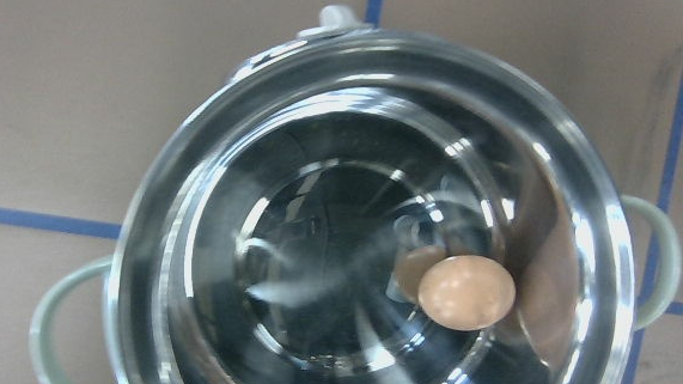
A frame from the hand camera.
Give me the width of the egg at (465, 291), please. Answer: around 54 millimeters
